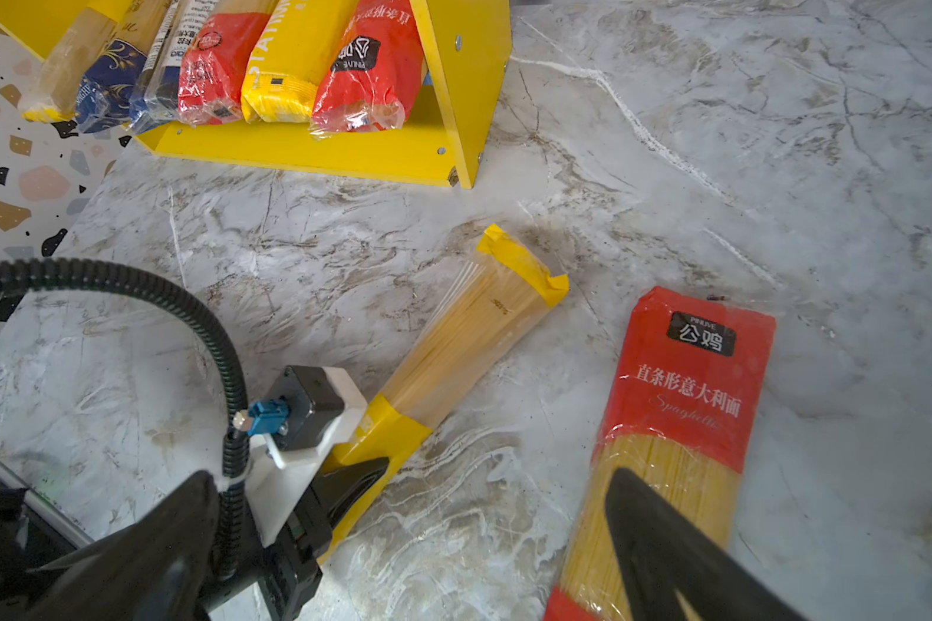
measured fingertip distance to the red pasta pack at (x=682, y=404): 0.254 m
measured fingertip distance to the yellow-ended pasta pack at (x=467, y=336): 0.216 m
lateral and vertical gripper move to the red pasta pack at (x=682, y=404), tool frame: 0.184 m right and 0.112 m down
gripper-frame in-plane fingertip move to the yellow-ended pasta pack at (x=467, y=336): 0.045 m right and 0.098 m down
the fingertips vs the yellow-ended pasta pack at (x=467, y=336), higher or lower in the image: lower
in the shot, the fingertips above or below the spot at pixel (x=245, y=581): above
